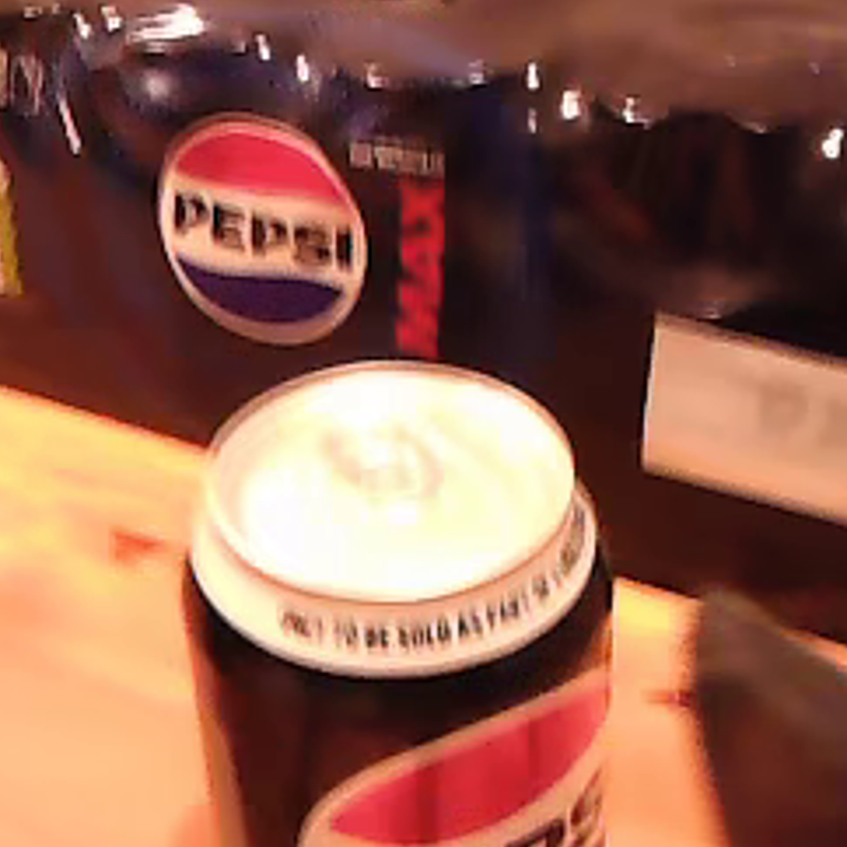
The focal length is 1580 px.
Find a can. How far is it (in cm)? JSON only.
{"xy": [397, 589], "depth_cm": 20.9}
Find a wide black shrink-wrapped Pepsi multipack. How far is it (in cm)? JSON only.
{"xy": [845, 159], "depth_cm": 30.1}
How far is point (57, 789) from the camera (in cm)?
33.1
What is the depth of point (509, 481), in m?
0.224
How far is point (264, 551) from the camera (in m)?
0.219
